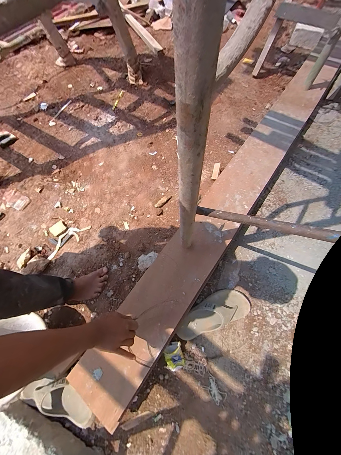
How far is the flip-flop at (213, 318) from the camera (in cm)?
69.0
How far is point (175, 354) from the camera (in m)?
0.62
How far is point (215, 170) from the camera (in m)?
0.95
